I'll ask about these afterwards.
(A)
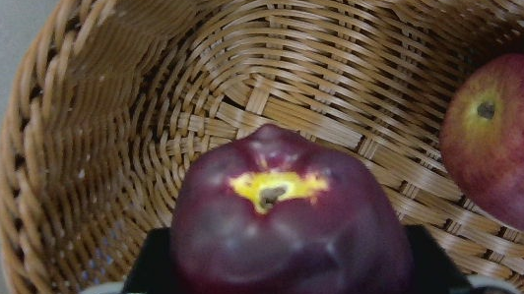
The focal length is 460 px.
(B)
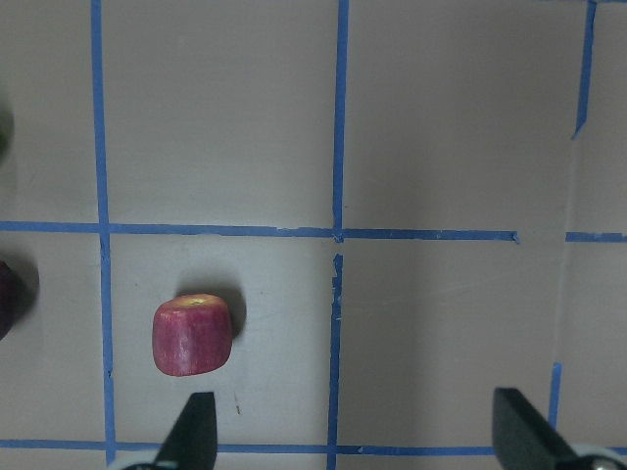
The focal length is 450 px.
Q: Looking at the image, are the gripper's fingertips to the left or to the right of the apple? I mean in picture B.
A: Right
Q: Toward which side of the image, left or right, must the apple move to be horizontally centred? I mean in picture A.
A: Left
